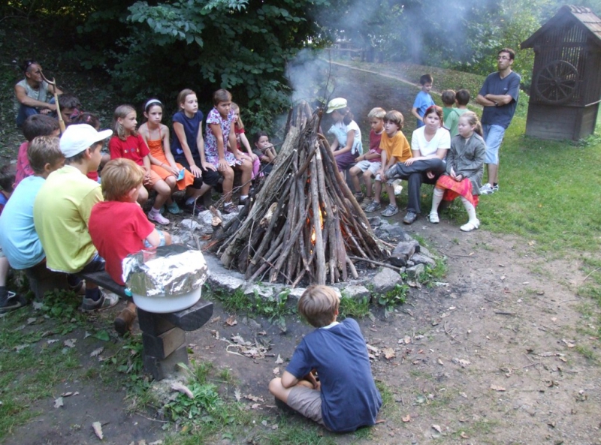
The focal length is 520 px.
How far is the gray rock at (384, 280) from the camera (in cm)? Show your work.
Edges: (372, 290), (398, 273)
Physical size ≈ 28.4 cm
Apparent size = √((398 − 372)² + (290 − 273)²) = 31 px
Distance = focal length × physical size / apparent size = 520 × 28.4 / 31 = 476.4 cm
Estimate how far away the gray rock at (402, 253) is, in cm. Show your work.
Edges: (415, 240), (392, 265)
Physical size ≈ 33.0 cm
Apparent size = √((415 − 392)² + (265 − 240)²) = 34 px
Distance = focal length × physical size / apparent size = 520 × 33.0 / 34 = 504.7 cm
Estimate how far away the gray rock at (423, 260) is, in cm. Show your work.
Edges: (411, 258), (435, 261)
Physical size ≈ 24.3 cm
Apparent size = √((435 − 411)² + (261 − 258)²) = 24 px
Distance = focal length × physical size / apparent size = 520 × 24.3 / 24 = 526.5 cm
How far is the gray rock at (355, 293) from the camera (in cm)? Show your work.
Edges: (341, 291), (370, 293)
Physical size ≈ 25.5 cm
Apparent size = √((370 − 341)² + (293 − 291)²) = 29 px
Distance = focal length × physical size / apparent size = 520 × 25.5 / 29 = 457.2 cm
